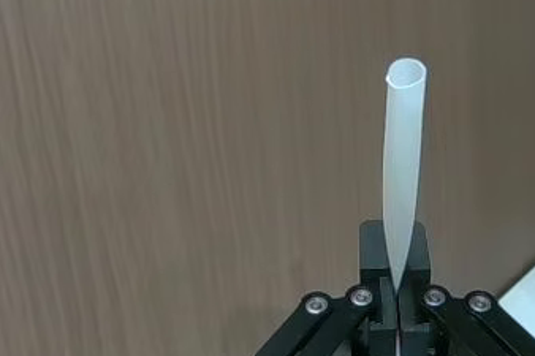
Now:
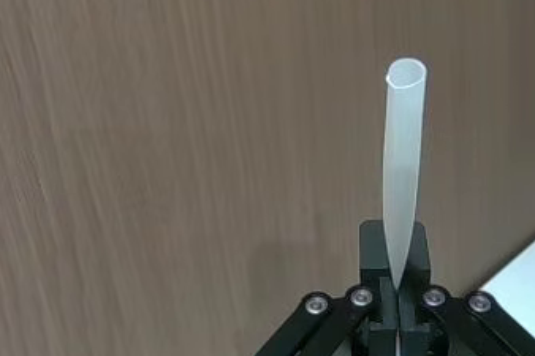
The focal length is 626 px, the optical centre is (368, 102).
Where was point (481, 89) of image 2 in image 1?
[450, 158]
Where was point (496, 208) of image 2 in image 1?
[467, 265]
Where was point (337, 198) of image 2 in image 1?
[326, 261]
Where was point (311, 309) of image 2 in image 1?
on the gripper
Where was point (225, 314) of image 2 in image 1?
out of view
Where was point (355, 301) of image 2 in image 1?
on the gripper
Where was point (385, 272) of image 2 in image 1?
on the gripper
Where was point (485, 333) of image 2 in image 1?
on the gripper
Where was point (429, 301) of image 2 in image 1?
on the gripper
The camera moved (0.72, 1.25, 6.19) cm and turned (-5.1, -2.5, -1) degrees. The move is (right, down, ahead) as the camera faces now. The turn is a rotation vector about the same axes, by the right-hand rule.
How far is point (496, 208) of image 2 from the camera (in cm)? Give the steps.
Match in image 1: (467, 265)
Lens distortion: small
Without the rotation = (467, 265) rotated by (5.1, 2.5, 1) degrees = (491, 210)
Disparity in x = 491 − 496 = -5 px, too small to triangulate
Depth by eye ≈ 55.5 cm
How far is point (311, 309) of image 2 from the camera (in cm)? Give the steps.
Match in image 1: it moves with the camera, so can't triangulate
Depth by eye ≈ 15.3 cm
